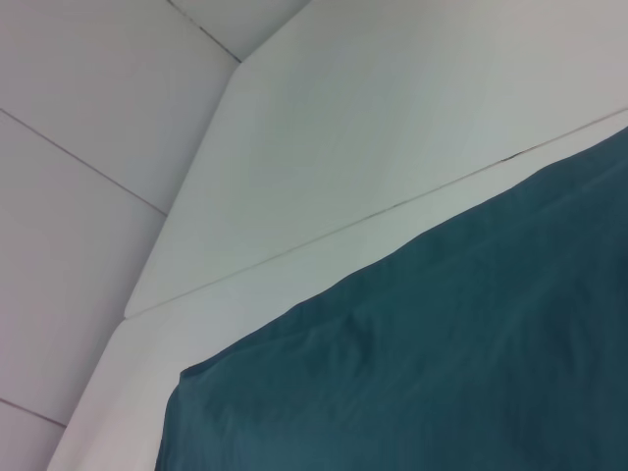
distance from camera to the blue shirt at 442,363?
375 mm

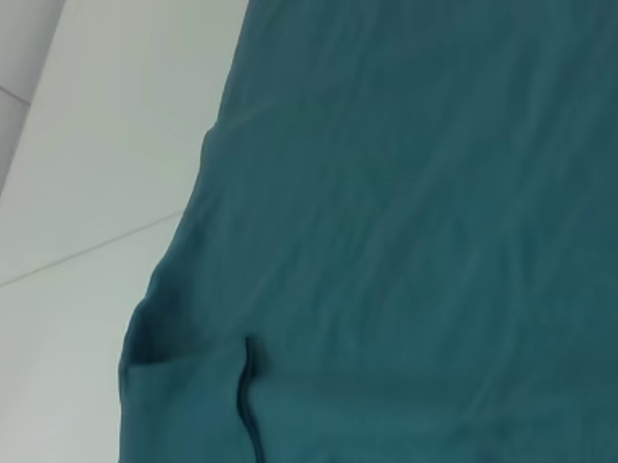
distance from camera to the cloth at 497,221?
401 mm

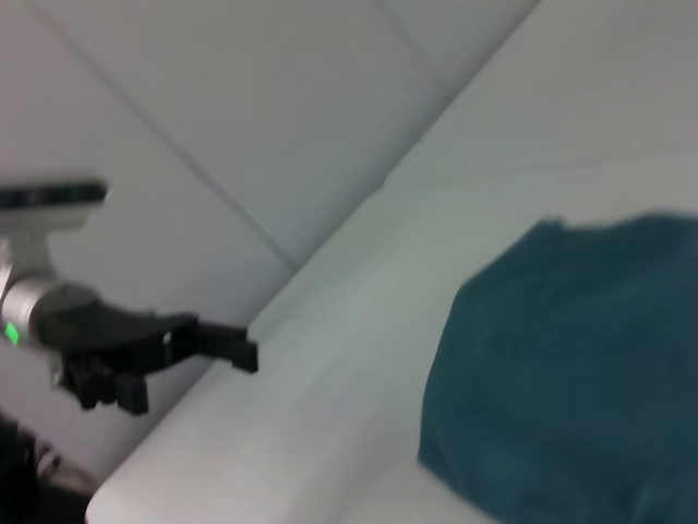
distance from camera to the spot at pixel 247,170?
916 mm

